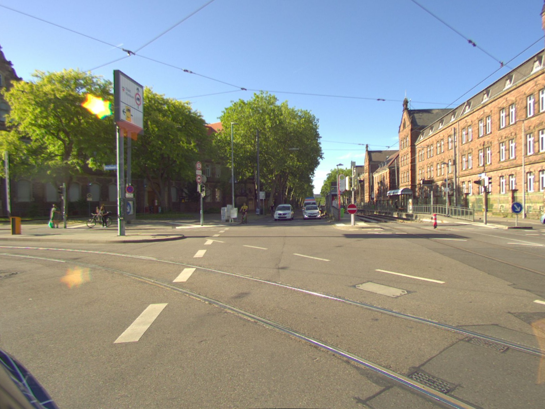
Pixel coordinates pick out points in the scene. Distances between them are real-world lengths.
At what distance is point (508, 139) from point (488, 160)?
17.3 ft

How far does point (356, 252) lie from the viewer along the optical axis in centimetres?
1067

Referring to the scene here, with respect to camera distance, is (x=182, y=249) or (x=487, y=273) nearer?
(x=487, y=273)

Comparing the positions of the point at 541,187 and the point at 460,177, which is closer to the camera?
the point at 541,187

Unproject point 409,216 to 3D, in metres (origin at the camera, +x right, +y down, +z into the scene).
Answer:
(14.63, 1.26, 35.66)

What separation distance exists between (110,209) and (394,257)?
47.8 m

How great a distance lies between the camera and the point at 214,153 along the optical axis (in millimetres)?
39200

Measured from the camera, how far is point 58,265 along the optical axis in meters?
9.63

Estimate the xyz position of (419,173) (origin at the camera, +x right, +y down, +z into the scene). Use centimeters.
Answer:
(3048, -628, 6920)

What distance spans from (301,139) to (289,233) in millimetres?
33793

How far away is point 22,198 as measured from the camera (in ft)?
145

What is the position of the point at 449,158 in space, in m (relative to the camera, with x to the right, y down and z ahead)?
(28.53, -7.13, 53.28)

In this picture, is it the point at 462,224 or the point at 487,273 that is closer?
the point at 487,273

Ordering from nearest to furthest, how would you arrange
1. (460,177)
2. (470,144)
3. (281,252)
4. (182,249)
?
(281,252) → (182,249) → (470,144) → (460,177)

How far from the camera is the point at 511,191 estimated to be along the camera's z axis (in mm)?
37053

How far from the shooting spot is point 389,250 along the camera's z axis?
10.8 metres

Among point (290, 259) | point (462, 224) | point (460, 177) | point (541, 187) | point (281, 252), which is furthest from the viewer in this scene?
point (460, 177)

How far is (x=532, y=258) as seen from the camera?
876 centimetres

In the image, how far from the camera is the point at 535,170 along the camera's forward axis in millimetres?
32576

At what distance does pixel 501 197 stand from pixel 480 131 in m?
14.5

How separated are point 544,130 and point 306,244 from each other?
31.8 meters

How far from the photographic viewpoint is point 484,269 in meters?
7.28

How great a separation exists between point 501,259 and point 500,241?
5.02m
